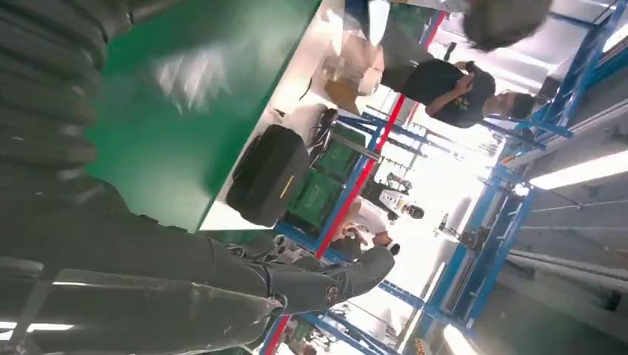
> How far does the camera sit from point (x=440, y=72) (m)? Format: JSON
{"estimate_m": 2.40}
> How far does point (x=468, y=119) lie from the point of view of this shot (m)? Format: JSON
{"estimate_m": 2.50}
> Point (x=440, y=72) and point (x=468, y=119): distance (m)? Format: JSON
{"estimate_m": 0.44}
